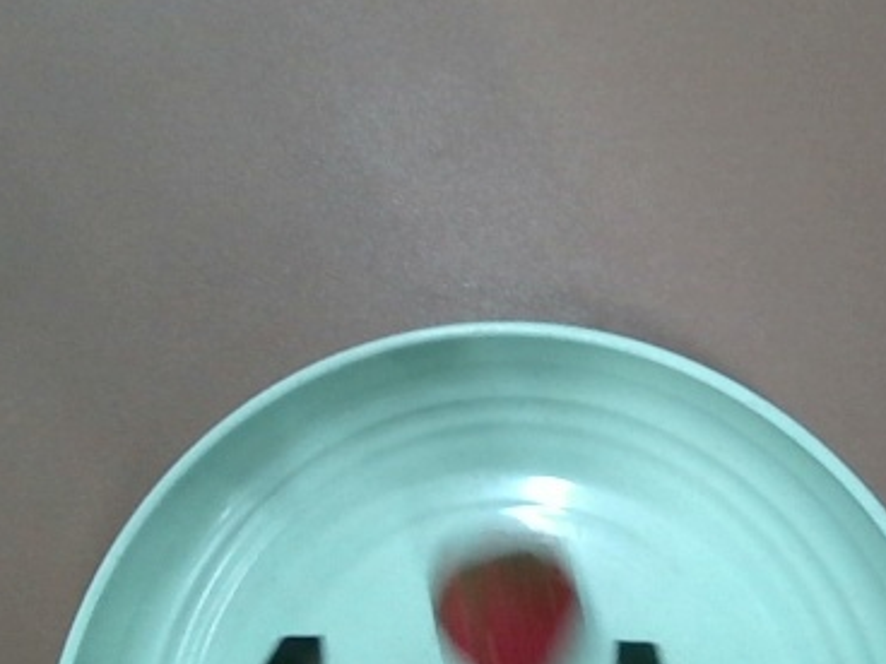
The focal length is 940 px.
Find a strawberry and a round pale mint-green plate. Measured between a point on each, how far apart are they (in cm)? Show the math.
Strawberry: at (509, 612), depth ~ 21.0 cm
Round pale mint-green plate: at (723, 542), depth ~ 21.2 cm
Offset in the image plane ~ 5.1 cm
Depth offset = 21.2 - 21.0 = 0.2 cm
Total distance = sqrt(offset in the image plane**2 + depth offset**2) = sqrt(5.1**2 + 0.2**2) = 5.1 cm
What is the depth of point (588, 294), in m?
0.231
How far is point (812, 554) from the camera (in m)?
0.206
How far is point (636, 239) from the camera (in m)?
0.232
